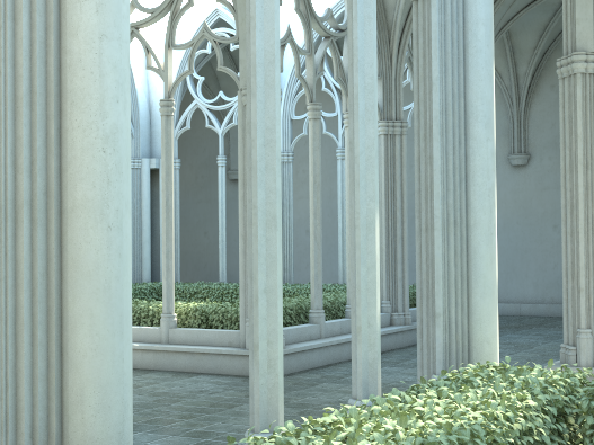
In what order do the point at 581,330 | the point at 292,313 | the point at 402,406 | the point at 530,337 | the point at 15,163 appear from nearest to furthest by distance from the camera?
the point at 15,163, the point at 402,406, the point at 581,330, the point at 292,313, the point at 530,337

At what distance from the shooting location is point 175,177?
25.5 metres

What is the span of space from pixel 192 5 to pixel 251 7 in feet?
32.5

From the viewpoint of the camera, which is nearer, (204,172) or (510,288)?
(510,288)

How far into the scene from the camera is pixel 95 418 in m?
3.81

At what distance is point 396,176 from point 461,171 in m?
10.3

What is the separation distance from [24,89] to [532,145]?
2260 cm

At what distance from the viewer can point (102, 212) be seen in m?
3.84

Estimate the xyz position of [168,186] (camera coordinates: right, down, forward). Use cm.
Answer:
(-195, -55, 1513)

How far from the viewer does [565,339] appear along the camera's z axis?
12.2 meters

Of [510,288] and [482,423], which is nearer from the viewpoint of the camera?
[482,423]

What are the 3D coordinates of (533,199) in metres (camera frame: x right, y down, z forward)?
(5.94, -0.57, 25.23)

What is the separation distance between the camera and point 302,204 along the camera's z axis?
28.5 metres

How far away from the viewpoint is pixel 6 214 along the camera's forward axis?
378 cm

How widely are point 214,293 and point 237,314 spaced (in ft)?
28.3

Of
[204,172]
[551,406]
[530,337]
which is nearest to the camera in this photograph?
[551,406]

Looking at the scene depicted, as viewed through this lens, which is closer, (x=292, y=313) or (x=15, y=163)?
(x=15, y=163)

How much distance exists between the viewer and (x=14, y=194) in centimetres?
380

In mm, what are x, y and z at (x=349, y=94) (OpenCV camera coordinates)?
(352, -856, 6670)

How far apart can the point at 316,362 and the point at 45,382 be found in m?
11.2

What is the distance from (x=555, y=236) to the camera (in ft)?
81.8

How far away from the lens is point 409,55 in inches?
761

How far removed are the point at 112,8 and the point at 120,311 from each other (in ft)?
3.88
